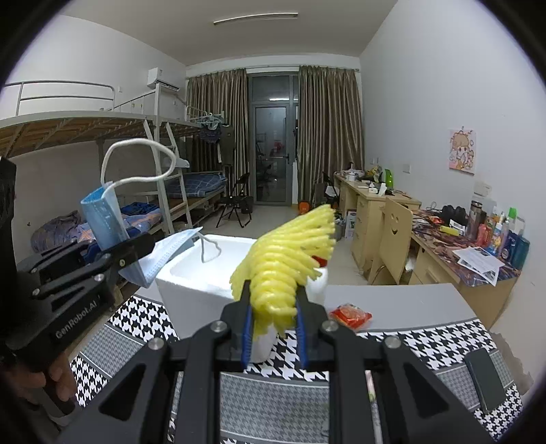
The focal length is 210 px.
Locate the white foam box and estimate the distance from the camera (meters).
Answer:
(205,273), 0.398 meters

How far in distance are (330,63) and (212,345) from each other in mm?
4306

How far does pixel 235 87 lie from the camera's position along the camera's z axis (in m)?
3.131

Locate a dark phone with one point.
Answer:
(485, 383)

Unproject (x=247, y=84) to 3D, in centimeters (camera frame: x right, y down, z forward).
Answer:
(-47.5, -277.7, 320.1)

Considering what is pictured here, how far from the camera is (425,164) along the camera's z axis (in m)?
1.461

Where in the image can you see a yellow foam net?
[287,260]

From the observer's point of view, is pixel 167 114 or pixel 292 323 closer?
pixel 292 323

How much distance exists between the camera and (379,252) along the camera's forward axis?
1291 mm

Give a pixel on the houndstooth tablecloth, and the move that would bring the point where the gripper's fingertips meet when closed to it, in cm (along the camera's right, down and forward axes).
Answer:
(143, 318), offset (-29.8, 15.9, 25.5)

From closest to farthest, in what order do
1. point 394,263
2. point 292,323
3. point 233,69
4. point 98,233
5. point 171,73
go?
point 292,323 < point 98,233 < point 394,263 < point 171,73 < point 233,69

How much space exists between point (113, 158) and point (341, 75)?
3.876 m

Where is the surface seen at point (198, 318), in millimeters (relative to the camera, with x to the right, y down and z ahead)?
(-112, 129, 284)

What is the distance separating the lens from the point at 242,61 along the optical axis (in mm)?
2952

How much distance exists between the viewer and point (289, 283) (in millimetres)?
99

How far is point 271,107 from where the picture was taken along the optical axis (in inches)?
134.79

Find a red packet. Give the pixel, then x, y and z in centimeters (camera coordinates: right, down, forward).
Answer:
(351, 316), at (16.1, 17.0, 38.3)

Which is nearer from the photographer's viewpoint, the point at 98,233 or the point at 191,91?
the point at 98,233

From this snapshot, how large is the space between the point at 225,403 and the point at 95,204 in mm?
310

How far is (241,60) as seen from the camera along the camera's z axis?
2945 mm

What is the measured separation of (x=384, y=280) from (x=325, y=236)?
1.605 m

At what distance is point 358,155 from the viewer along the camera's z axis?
3.335 metres
